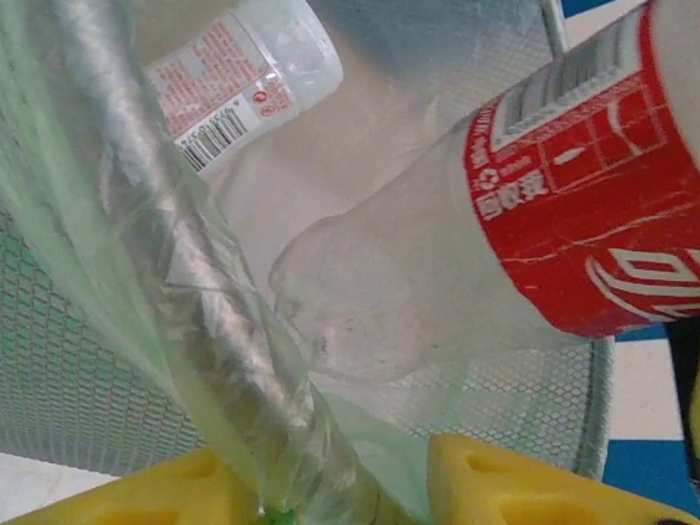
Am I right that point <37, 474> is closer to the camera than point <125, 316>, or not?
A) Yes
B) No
B
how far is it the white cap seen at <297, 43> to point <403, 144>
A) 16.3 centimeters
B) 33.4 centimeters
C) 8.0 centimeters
C
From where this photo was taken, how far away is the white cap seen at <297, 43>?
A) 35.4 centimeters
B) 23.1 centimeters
B
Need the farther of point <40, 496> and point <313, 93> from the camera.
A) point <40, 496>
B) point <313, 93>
A
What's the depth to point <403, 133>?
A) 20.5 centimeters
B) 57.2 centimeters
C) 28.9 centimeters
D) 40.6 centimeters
C
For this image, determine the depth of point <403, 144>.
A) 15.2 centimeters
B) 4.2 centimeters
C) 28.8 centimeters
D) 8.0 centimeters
C
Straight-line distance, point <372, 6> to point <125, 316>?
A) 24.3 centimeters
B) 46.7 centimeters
A
